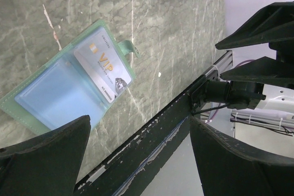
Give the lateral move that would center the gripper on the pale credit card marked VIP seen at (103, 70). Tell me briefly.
About 5.3cm to the left, I think.
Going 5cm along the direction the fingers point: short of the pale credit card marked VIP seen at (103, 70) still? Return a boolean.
True
